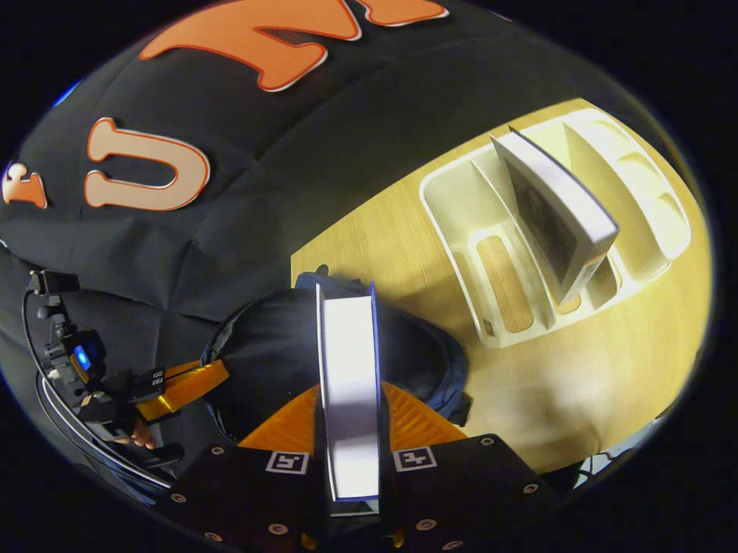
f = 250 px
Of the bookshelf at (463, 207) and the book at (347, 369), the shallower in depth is the book.
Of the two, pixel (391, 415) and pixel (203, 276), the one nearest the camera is pixel (391, 415).
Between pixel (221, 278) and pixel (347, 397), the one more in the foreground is pixel (347, 397).
